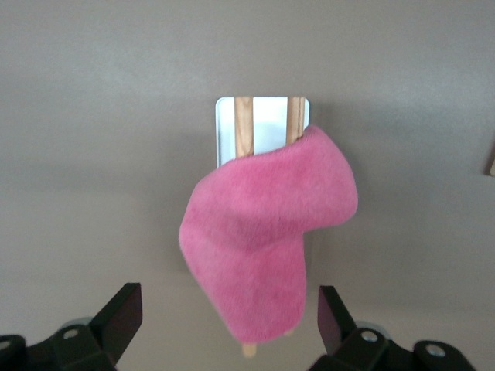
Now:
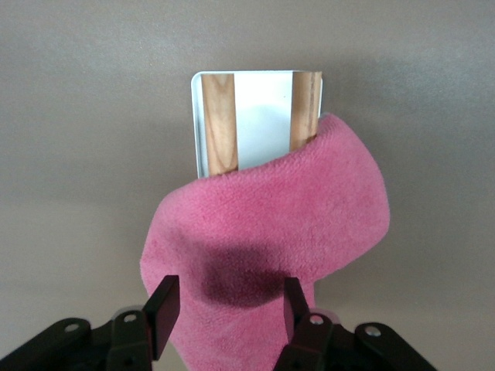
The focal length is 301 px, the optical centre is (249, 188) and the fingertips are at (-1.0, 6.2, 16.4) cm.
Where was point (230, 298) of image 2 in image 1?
[248, 238]
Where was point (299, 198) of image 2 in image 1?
[292, 175]
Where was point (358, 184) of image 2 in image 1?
[332, 171]
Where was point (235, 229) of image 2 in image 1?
[252, 191]
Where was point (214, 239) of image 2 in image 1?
[238, 198]
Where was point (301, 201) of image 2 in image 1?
[293, 177]
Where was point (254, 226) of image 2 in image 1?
[264, 190]
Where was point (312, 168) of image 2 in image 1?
[299, 156]
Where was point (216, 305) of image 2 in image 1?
[238, 245]
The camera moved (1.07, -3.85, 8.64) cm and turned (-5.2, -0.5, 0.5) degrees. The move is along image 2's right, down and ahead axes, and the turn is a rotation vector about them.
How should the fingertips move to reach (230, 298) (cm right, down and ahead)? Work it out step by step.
In image 1: (248, 238)
Lens distortion: small
Corrected for the turn = (248, 238) rotated by (5.2, 0.5, -0.5) degrees = (251, 210)
Shift in y = 210 - 298 = -88 px
Pixels from centre = 210 - 188 = 22 px
Depth = (focal length * move down - pixels from centre * move ahead) / shift = (301 * (-3.85) - 22 * 8.64) / (-88) = (-1158.85 - 190.08) / (-88) = -1348.93 / (-88) = 15.3 cm
Right of the camera = (x - centre x) * depth / focal length = (230 - 249) * 15.3 / 301 = -1.0 cm
Down from the camera = (y - centre y) * depth / focal length = (298 - 188) * 15.3 / 301 = 5.6 cm
From the fingertips = (right, down, depth) - fingertips = (-1.0, 5.6, 15.3) - (-1.0, 6.2, 16.4) = (0.0, -0.6, -1.1) cm
Between the fingers? yes
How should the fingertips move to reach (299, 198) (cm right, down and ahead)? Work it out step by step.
In image 1: (292, 175)
Lens distortion: small
Corrected for the turn = (292, 175) rotated by (5.2, 0.5, -0.5) degrees = (295, 147)
Shift in y = 147 - 198 = -51 px
Pixels from centre = 147 - 188 = -41 px
Depth = (focal length * move down - pixels from centre * move ahead) / shift = (301 * (-3.85) - (-41) * 8.64) / (-51) = (-1158.85 - (-354.24)) / (-51) = -804.61 / (-51) = 15.8 cm
Right of the camera = (x - centre x) * depth / focal length = (299 - 249) * 15.8 / 301 = 2.6 cm
Down from the camera = (y - centre y) * depth / focal length = (198 - 188) * 15.8 / 301 = 0.5 cm
From the fingertips = (right, down, depth) - fingertips = (2.6, 0.5, 15.8) - (-1.0, 6.2, 16.4) = (3.6, -5.7, -0.6) cm
Between the fingers? no
